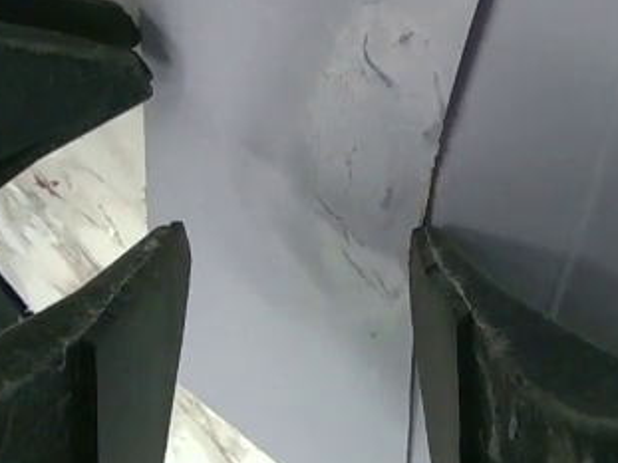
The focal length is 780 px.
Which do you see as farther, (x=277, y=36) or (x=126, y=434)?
(x=277, y=36)

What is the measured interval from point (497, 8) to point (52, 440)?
87mm

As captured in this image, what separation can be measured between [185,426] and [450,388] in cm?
17.6

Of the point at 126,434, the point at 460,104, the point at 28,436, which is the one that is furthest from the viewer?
the point at 460,104

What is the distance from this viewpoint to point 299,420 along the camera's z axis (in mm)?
213

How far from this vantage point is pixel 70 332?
0.095 m

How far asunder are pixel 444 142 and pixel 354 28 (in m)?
0.026

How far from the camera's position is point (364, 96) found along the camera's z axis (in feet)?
0.478

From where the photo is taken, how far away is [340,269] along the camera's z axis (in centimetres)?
17.4

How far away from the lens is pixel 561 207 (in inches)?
5.07

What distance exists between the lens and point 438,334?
0.110 metres

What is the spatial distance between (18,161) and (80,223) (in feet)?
0.275

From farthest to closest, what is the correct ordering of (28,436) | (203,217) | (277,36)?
(203,217) > (277,36) > (28,436)

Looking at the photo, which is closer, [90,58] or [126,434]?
[126,434]

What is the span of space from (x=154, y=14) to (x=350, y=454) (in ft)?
0.390

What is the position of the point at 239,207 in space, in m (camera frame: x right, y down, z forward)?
(-0.017, -0.006, 0.188)

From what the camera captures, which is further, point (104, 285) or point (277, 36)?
point (277, 36)

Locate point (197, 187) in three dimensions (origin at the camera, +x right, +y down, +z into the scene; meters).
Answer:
(-0.028, -0.011, 0.196)

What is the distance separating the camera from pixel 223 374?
23.0 centimetres

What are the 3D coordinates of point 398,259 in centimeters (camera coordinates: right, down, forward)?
(1.8, 0.5, 15.9)

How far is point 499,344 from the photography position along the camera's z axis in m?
0.089

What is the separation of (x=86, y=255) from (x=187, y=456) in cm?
7.6

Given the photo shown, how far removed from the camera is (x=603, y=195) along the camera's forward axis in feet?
0.402
